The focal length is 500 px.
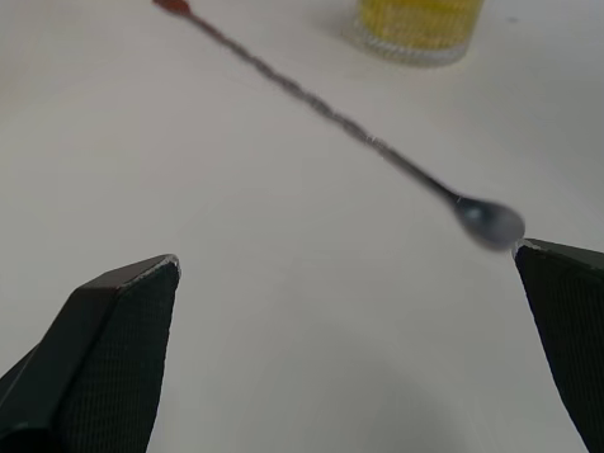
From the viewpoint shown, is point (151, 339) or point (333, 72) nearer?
point (151, 339)

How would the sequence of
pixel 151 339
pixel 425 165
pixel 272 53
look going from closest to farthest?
1. pixel 151 339
2. pixel 425 165
3. pixel 272 53

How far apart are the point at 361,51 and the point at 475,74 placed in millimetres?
63

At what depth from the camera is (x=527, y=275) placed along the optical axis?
0.10 meters

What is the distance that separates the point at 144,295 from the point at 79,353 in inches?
0.77

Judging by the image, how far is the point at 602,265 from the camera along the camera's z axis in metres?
0.08

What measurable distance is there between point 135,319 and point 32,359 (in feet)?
0.05

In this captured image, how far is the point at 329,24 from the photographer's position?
0.966 ft

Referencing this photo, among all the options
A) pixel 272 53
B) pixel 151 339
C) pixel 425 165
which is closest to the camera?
pixel 151 339

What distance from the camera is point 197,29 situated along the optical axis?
0.28 m

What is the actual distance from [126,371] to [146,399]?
1.0 centimetres

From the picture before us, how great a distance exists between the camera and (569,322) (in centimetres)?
8.3

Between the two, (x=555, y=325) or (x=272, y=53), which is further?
(x=272, y=53)

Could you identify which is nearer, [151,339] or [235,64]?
[151,339]

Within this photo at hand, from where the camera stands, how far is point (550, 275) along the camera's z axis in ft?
0.29

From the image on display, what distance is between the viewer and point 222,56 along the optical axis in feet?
0.85

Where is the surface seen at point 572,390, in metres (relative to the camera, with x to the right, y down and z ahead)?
(0.045, 0.027, 0.083)

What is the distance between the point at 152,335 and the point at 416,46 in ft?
0.76

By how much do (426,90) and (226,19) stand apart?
12.5 cm

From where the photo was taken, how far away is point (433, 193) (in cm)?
19.6

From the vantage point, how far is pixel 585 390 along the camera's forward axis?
7.9 cm

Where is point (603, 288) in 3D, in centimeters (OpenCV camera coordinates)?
(4.4, 0.9, 7.3)

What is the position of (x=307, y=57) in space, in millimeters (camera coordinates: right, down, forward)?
(3, -90, 265)
